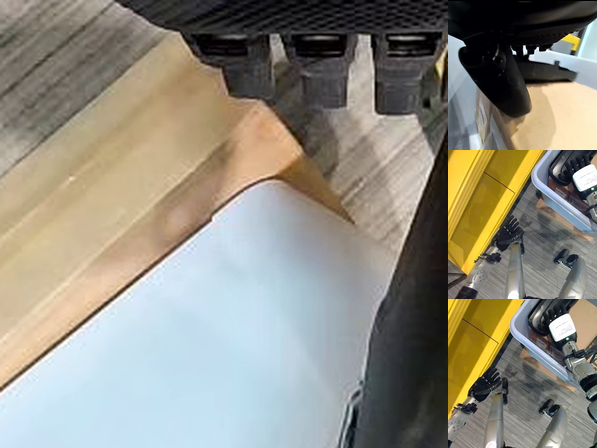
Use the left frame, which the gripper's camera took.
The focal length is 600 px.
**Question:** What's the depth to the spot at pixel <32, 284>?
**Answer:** About 0.514 meters from the camera.

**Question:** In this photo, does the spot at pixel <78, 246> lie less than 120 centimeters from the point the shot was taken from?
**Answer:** yes

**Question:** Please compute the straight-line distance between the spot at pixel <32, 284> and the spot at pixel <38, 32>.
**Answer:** Straight line: 0.218 meters.

